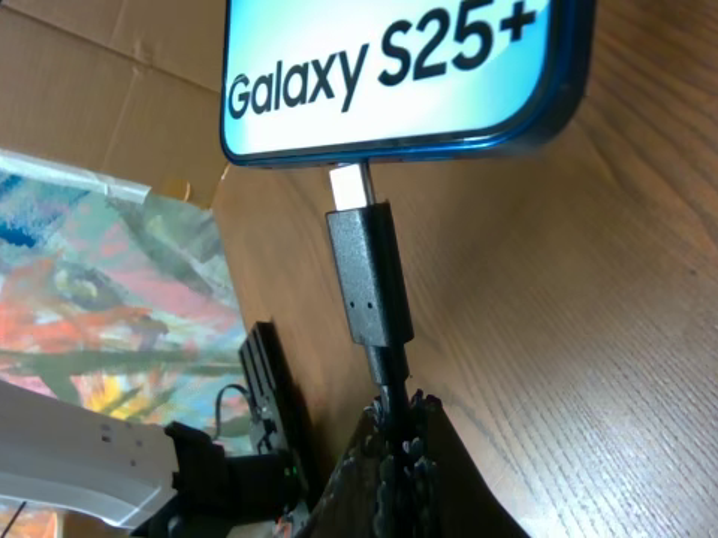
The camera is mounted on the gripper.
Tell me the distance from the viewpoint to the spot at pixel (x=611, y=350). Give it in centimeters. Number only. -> 28.6
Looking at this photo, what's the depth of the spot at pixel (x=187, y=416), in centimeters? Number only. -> 134.1
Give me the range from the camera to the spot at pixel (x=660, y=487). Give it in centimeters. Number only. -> 25.3
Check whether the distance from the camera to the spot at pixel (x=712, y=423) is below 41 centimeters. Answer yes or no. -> yes
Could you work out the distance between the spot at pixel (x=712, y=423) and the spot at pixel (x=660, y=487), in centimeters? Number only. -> 4.6
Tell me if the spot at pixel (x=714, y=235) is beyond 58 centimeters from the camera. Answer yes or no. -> no
